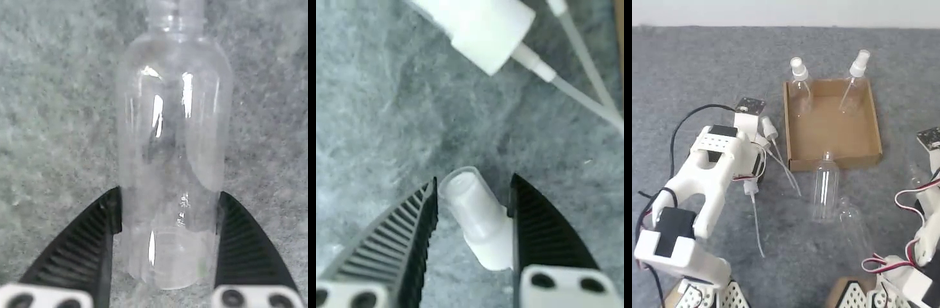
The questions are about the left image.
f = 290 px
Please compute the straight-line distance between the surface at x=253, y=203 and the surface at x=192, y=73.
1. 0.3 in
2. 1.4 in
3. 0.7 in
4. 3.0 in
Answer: 4
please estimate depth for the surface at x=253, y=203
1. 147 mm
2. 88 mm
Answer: 1
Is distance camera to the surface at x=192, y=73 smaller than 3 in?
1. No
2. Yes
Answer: 1
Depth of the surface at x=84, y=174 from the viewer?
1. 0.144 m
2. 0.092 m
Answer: 1
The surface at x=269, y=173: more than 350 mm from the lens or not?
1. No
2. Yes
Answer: 1
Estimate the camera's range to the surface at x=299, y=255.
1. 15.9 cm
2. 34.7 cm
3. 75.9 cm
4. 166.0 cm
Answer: 1
